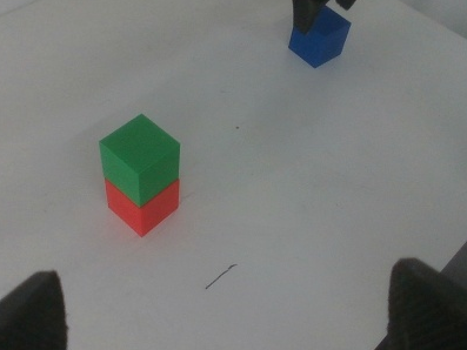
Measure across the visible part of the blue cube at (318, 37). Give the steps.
Real size ≈ 6.7 cm
Opposite edges: (303, 57), (337, 14)
Apparent size = √((337 − 303)² + (57 − 14)²) = 55 px
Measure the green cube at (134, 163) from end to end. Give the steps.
Real size ≈ 7.0 cm
Opposite edges: (111, 181), (170, 136)
Apparent size = √((170 − 111)² + (181 − 136)²) = 74 px
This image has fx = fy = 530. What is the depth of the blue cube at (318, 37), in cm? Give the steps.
Distance from the camera = focal length × real size / apparent size = 530 × 6.7 / 55 = 64.6 cm
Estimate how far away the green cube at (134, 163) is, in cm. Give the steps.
Distance from the camera = focal length × real size / apparent size = 530 × 7.0 / 74 = 50.1 cm
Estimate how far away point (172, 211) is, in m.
0.55
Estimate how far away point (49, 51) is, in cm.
69.7
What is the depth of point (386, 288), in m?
0.50
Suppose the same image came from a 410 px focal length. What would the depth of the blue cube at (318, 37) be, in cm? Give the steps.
Distance from the camera = focal length × real size / apparent size = 410 × 6.7 / 55 = 49.9 cm
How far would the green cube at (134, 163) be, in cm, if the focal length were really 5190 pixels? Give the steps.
Distance from the camera = focal length × real size / apparent size = 5190 × 7.0 / 74 = 490.9 cm
